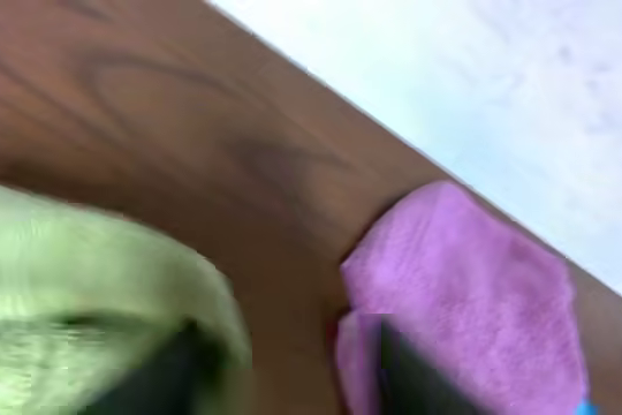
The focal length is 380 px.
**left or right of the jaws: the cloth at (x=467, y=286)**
Right.

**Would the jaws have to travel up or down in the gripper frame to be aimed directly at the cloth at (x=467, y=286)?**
Down.

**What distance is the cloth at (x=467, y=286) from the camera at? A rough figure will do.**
Roughly 31 centimetres.

